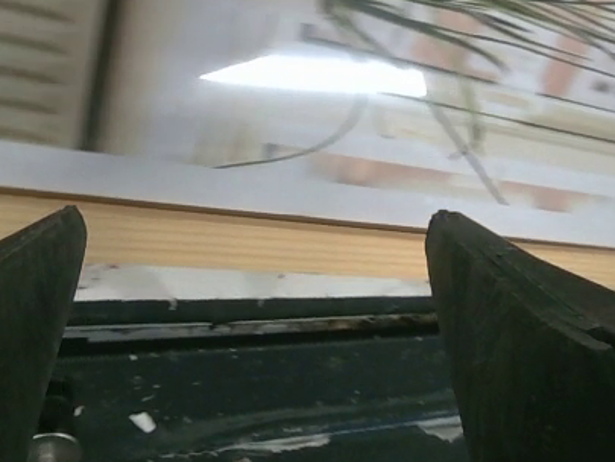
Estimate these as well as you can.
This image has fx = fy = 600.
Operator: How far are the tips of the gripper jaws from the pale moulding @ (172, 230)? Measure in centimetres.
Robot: 9.6 cm.
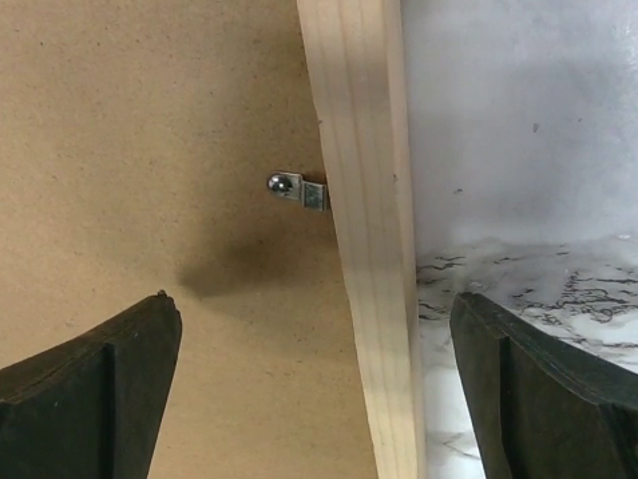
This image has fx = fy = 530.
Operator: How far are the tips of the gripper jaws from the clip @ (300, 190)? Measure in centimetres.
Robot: 3.4 cm.
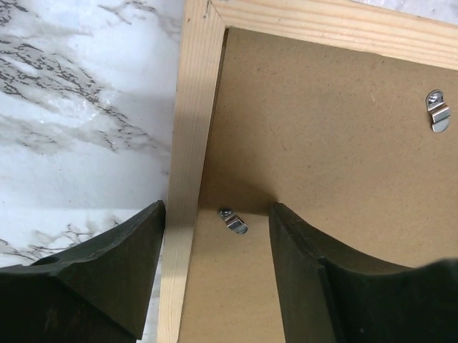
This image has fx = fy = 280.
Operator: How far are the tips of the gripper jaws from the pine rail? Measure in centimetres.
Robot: 4.0 cm.
